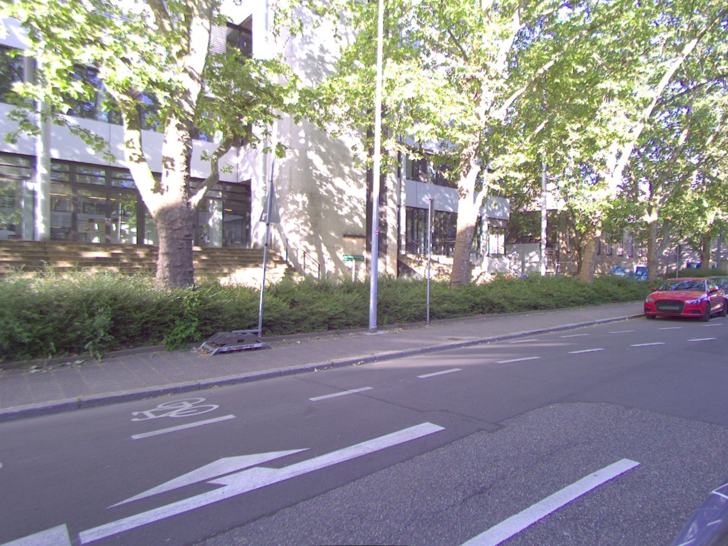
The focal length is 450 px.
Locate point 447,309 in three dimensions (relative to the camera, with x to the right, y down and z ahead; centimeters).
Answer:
(236, 97, 1272)

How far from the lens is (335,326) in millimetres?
10339

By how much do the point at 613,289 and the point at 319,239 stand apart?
508 inches

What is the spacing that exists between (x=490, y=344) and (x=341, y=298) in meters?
3.56

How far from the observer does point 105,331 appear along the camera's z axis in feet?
24.6

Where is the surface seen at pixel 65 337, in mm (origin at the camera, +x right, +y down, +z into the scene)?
(-4548, 940, 6889)

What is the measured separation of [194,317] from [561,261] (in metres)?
46.8

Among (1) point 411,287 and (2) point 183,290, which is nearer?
(2) point 183,290

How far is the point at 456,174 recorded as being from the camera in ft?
44.1

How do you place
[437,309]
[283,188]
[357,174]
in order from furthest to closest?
[357,174] → [283,188] → [437,309]

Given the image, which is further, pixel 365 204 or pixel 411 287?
pixel 365 204

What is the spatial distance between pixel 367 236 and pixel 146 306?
558 inches

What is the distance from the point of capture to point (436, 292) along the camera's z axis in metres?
13.0

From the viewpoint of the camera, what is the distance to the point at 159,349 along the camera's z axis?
25.1 ft

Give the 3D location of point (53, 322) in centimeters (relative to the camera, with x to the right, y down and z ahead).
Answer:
(-469, 71, 681)

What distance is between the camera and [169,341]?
7.80 meters

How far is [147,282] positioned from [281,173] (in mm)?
10977

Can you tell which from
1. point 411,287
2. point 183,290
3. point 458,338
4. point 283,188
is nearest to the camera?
point 183,290

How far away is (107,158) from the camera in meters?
10.8

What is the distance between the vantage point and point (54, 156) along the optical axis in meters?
17.3

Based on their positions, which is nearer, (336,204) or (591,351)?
(591,351)

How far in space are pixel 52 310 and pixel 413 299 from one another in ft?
26.4

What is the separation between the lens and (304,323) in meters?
9.78
